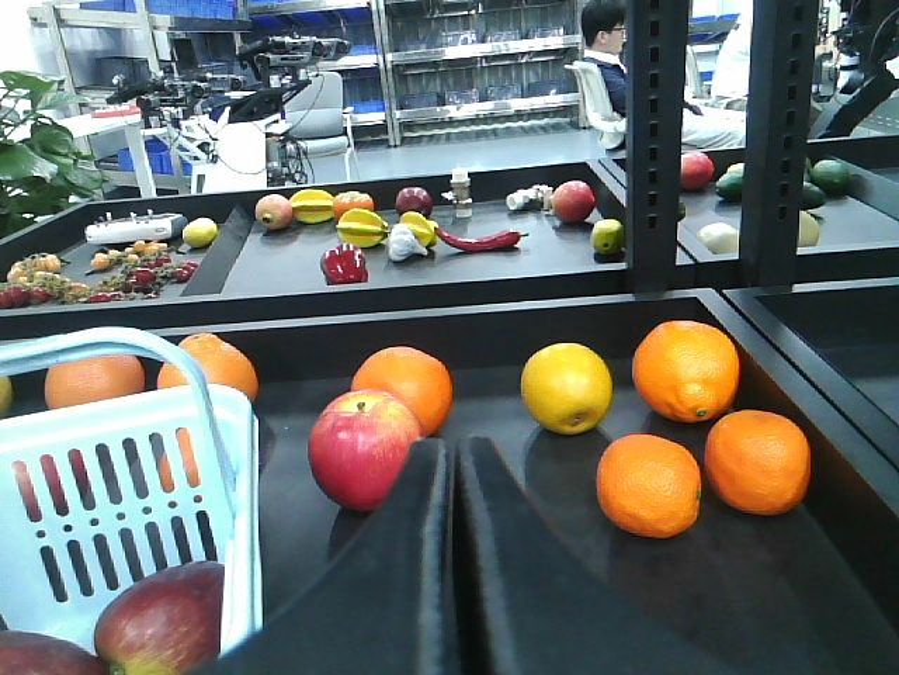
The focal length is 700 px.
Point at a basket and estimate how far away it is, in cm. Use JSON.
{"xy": [99, 523], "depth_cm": 47.7}
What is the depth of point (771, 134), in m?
0.737
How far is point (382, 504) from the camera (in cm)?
9.2
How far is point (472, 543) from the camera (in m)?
0.087
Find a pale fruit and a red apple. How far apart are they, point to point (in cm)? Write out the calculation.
Pale fruit: at (566, 378), depth ≈ 62.8 cm
Red apple: at (363, 435), depth ≈ 55.4 cm
Offset across the image ≈ 17.9 cm
Depth offset = 62.8 - 55.4 = 7.4 cm
Total distance = √(offset across the image² + depth offset²) = √(17.9² + 7.4²) = 19.4 cm
